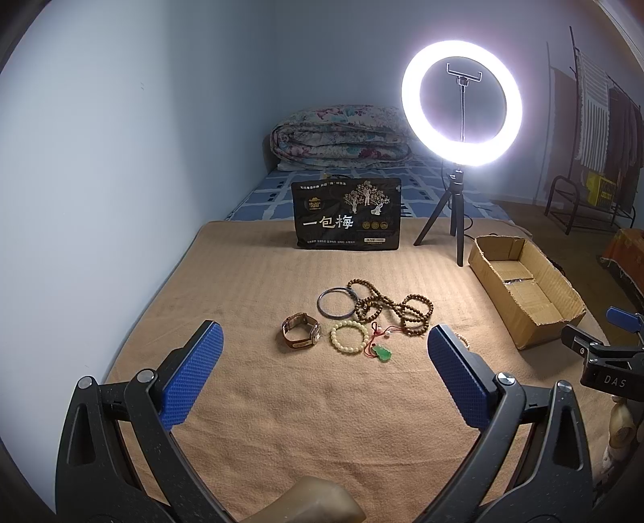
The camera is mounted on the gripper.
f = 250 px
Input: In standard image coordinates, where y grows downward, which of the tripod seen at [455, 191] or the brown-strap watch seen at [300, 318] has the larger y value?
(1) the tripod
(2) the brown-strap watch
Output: (2) the brown-strap watch
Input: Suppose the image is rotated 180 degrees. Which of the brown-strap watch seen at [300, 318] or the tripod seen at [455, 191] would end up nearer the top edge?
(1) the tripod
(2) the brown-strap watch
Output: (2) the brown-strap watch
